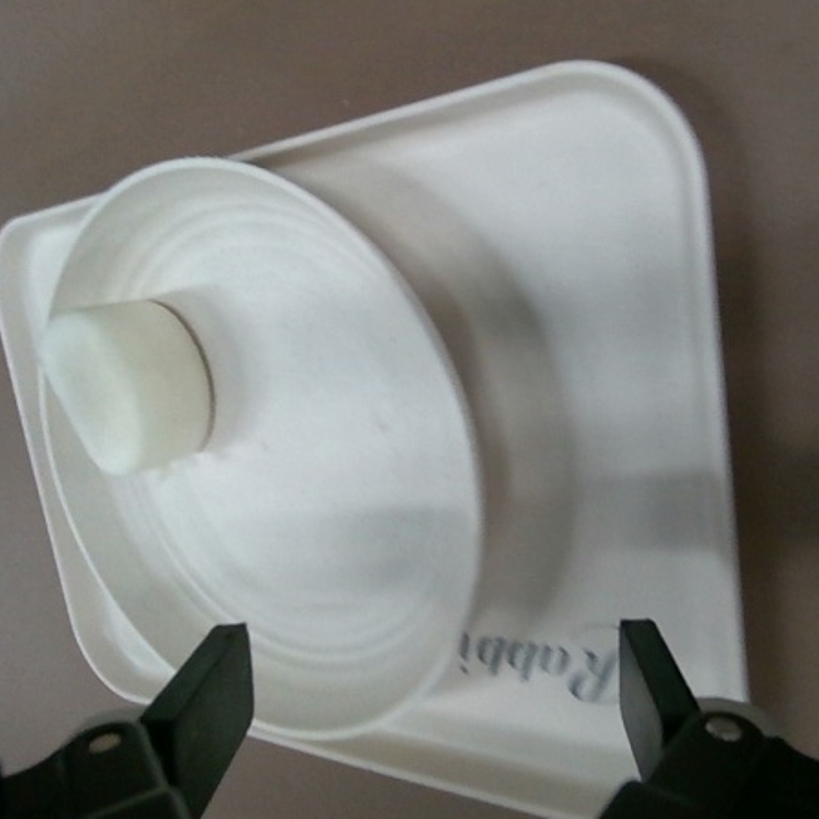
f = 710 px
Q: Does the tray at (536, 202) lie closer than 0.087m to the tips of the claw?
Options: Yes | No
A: No
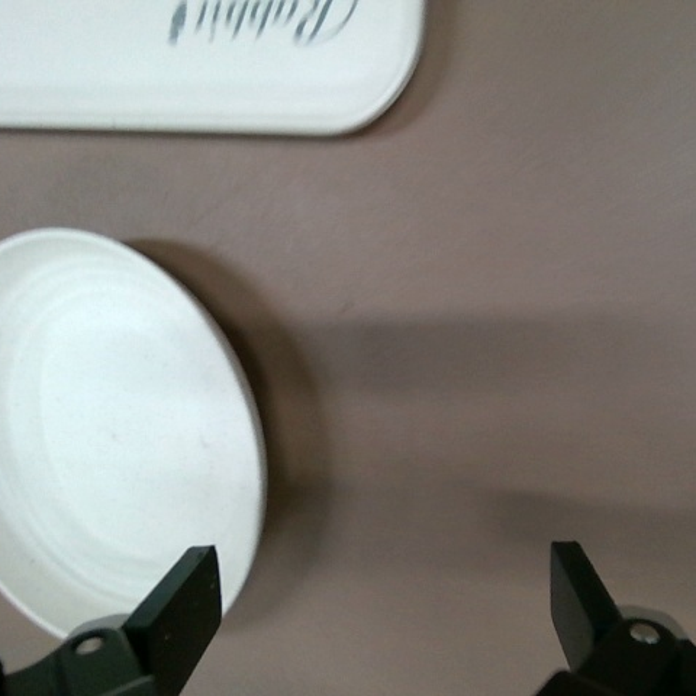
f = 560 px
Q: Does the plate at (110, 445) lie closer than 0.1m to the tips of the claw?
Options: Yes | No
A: No
